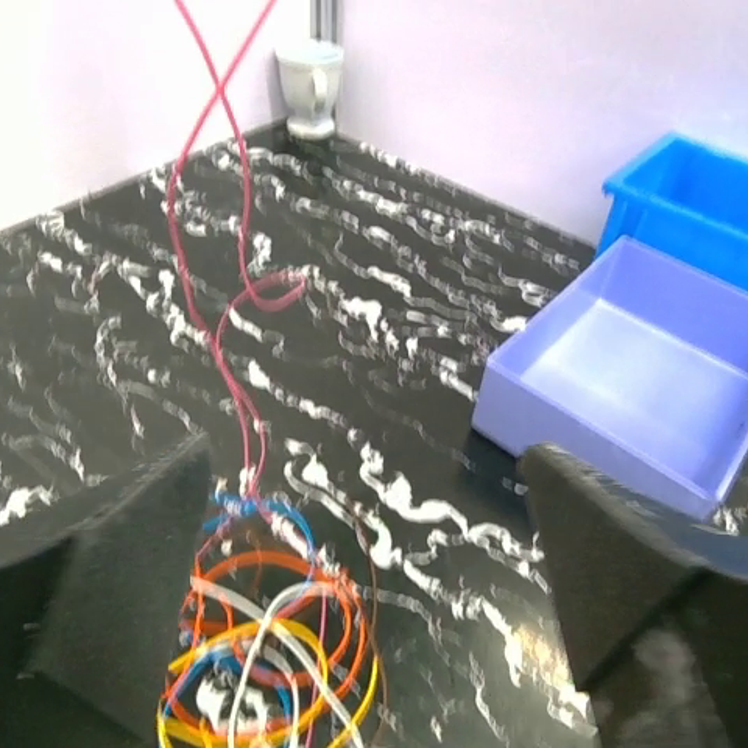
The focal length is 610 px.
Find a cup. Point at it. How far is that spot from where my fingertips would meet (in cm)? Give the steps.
Where the fingertips would meet: pixel (371, 458), depth ≈ 14.9 cm
Cup: pixel (309, 63), depth ≈ 73.3 cm
Ahead = object depth - fingertip depth = 73.3 - 14.9 = 58.4 cm
Right of the fingertips ≈ -8.3 cm
Down from the fingertips ≈ -40.4 cm
Straight-line distance = √(ahead² + right² + down²) = √(58.4² + (-8.3)² + (-40.4)²) = 71.5 cm
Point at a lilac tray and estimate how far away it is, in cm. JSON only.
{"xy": [652, 370], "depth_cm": 52.8}
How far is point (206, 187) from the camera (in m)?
0.703
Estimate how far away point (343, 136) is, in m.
0.819
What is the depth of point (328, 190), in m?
0.714
